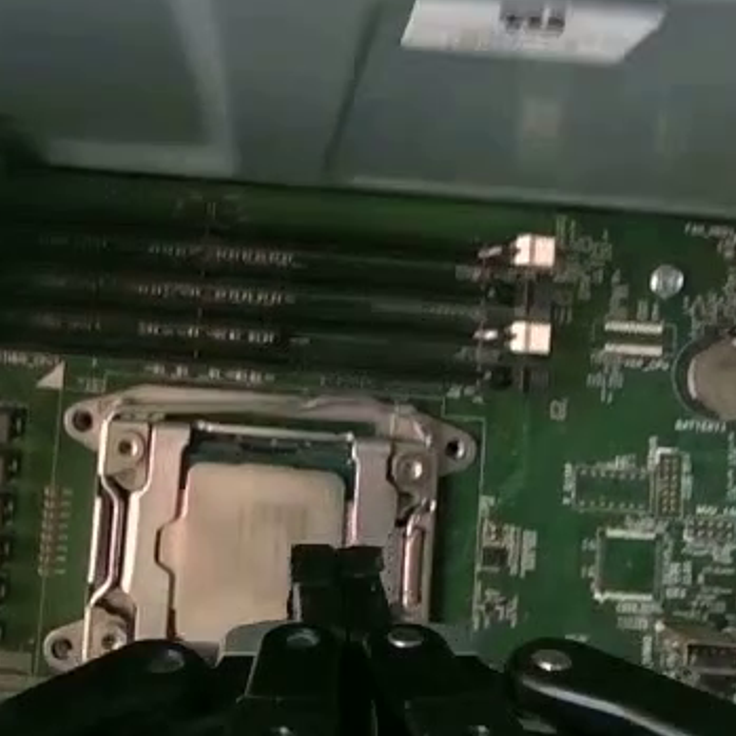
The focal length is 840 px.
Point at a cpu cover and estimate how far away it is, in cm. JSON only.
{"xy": [268, 431], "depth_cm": 20.4}
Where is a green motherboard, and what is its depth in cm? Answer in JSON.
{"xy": [625, 509], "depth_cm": 21.0}
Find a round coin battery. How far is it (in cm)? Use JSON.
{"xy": [724, 372], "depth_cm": 20.7}
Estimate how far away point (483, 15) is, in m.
0.104
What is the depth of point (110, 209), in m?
0.214
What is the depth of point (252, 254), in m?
0.213
